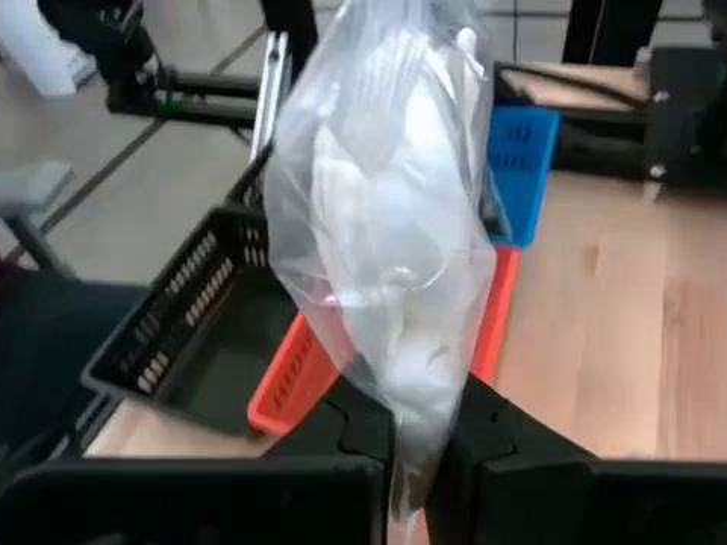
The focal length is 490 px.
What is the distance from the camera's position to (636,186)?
0.397 m

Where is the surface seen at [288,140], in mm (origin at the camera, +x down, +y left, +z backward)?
(-26, 15, -96)

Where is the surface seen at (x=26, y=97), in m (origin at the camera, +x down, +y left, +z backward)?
(-0.873, 1.683, -2.393)

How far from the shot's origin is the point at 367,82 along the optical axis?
0.090 m

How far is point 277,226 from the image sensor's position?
0.097 meters

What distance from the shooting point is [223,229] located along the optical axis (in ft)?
1.212

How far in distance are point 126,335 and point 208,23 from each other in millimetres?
3025

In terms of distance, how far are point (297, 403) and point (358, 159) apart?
220 millimetres

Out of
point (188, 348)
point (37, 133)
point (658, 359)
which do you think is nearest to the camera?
point (658, 359)

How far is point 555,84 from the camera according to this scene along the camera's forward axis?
50.3cm

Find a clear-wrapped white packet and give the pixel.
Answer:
(391, 227)

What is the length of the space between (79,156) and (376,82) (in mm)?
2253

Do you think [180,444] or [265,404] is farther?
[180,444]

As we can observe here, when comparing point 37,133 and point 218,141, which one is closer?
point 218,141

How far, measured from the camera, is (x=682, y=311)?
31.8 centimetres

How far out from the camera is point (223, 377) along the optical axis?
32.6cm

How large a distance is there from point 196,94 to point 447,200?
0.570m

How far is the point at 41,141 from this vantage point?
2.092m
